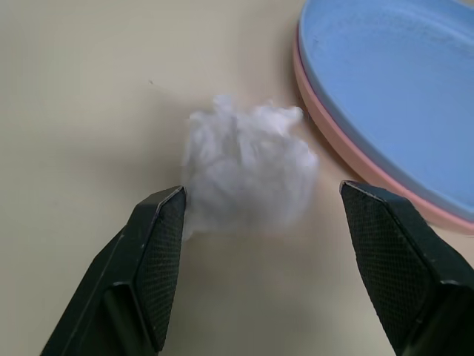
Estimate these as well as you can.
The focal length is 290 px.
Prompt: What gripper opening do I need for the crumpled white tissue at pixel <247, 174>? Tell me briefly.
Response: Somewhere near 5 cm.

